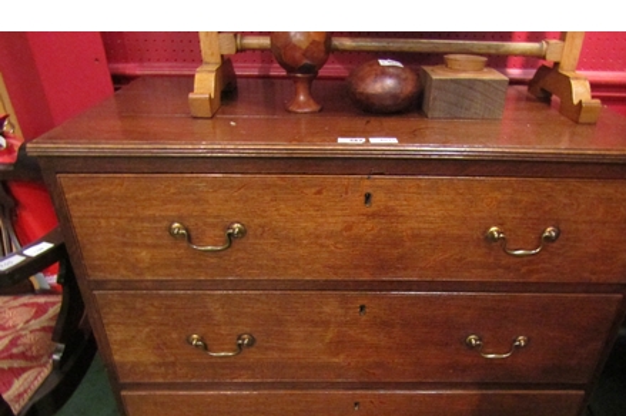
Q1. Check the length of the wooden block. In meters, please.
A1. Measured along its longest side, the wooden block is about 0.125 m.

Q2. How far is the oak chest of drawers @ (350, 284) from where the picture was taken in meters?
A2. In camera coordinates, the oak chest of drawers @ (350, 284) has a depth of 1.081 m.

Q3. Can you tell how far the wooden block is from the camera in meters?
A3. In camera coordinates, the wooden block has a depth of 1.077 m.

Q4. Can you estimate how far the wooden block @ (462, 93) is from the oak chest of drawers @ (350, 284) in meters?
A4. In the real scene, the oak chest of drawers @ (350, 284) and the wooden block @ (462, 93) are separated by 0.344 m, point to point.

